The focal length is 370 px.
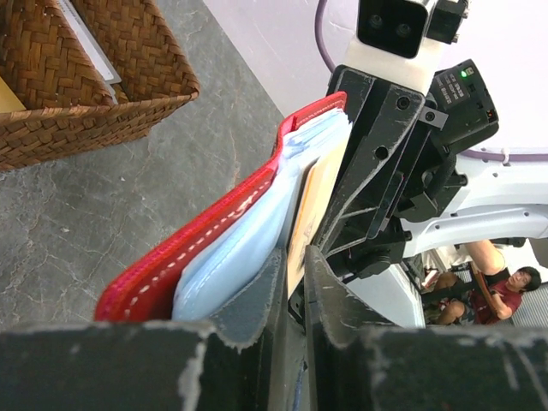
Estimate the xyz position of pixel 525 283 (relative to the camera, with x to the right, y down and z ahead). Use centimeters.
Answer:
(224.8, 70.2, 312.6)

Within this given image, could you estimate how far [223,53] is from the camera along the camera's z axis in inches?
22.74

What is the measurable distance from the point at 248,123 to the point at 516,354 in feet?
1.815

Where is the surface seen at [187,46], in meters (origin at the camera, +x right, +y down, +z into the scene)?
(-0.113, -0.211, 0.499)

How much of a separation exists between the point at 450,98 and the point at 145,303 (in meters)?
0.275

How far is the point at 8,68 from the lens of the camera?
10.38 inches

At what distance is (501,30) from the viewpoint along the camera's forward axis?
56.6 cm

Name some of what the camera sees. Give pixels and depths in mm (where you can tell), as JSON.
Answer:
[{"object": "light blue cards", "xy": [233, 248], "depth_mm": 105}, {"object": "card holder", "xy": [181, 244], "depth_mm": 100}, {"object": "basket", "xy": [62, 95], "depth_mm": 256}, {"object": "orange-tan card", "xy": [314, 193]}]

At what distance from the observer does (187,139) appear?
0.425 metres

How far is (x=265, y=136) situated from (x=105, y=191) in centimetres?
32.4

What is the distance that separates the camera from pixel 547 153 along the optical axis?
1.211 ft

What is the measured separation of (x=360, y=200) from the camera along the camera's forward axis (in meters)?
0.241

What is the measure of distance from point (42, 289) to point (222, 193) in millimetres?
225

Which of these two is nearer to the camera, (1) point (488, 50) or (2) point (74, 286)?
(2) point (74, 286)

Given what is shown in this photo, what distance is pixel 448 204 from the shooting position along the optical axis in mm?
366

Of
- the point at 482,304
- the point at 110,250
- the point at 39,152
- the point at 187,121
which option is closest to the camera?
the point at 39,152

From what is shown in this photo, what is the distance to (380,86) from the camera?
0.707 ft

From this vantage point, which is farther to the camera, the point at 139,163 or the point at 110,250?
the point at 139,163
